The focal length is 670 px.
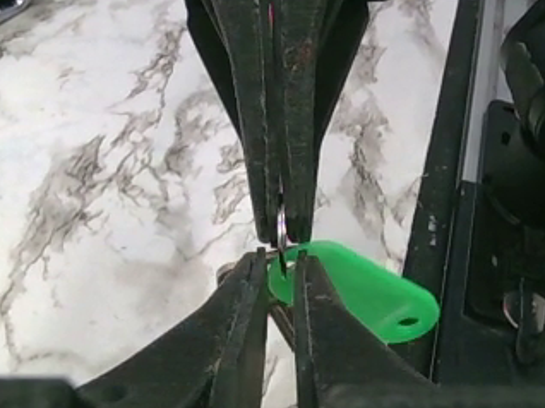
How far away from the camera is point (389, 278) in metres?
0.160

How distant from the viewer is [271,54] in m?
0.139

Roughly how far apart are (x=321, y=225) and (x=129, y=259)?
0.116 meters

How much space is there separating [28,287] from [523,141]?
0.959 feet

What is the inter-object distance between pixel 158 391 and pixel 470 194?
39.7 cm

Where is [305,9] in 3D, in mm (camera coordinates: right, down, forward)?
(7, -39, 134)

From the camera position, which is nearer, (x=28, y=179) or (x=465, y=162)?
(x=28, y=179)

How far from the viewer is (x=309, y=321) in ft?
0.344

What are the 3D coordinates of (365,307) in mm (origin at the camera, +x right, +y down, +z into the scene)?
(23, 25, 162)

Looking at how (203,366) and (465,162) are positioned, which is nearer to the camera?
(203,366)

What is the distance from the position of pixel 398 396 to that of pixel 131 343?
1.080ft

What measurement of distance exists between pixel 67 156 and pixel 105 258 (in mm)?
82

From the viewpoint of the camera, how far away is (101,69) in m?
0.480

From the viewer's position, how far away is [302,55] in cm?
13.7

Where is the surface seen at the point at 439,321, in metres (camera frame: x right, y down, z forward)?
(0.097, 0.068, 0.387)

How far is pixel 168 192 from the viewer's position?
0.415 meters

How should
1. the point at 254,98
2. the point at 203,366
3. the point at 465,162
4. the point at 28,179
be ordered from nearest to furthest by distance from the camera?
the point at 203,366 < the point at 254,98 < the point at 28,179 < the point at 465,162

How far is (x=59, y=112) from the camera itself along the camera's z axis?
1.470 feet

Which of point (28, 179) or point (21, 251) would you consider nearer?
point (21, 251)

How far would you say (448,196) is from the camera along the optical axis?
0.445 metres

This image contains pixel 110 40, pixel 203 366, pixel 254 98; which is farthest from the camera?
pixel 110 40

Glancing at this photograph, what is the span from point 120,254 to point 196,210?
0.177ft

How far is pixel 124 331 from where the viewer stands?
351mm
